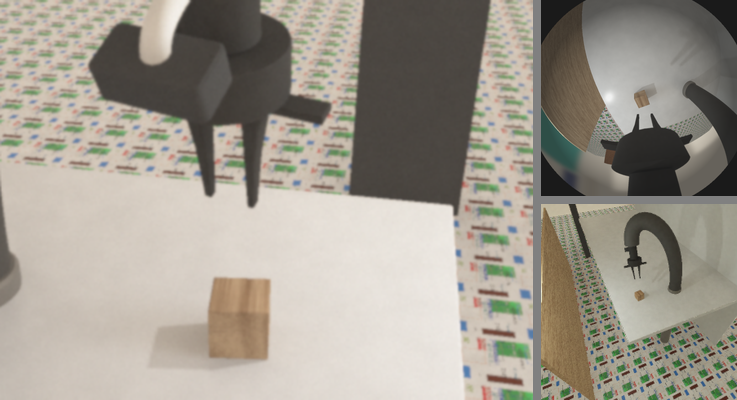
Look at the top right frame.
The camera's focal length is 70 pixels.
Distance from the claw tips to the block @ (641, 99) is estimated at 9.6 centimetres.
